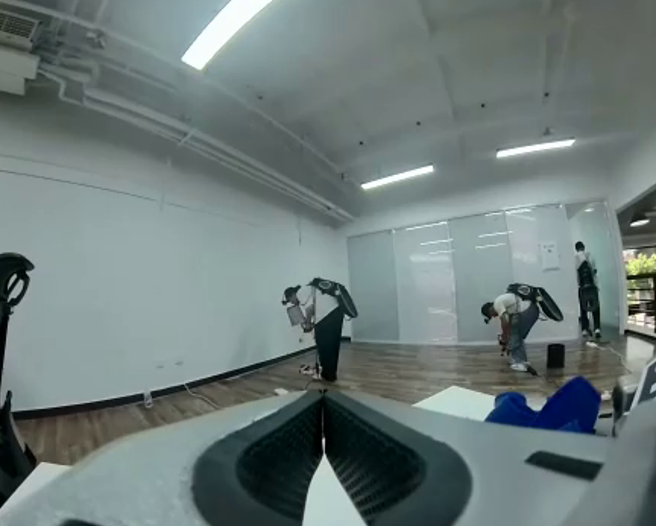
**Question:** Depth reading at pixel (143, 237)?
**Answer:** Approx. 2.11 m.

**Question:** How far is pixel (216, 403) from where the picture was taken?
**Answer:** Approx. 2.00 m.

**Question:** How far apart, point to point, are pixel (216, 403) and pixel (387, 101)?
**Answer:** Approx. 4.50 m.

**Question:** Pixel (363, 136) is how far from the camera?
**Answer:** Approx. 3.81 m.

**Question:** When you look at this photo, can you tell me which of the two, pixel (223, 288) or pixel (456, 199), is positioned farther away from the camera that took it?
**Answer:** Pixel (456, 199).

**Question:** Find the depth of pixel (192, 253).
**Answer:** Approx. 2.57 m.

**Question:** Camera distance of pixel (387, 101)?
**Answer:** Approx. 3.01 m.

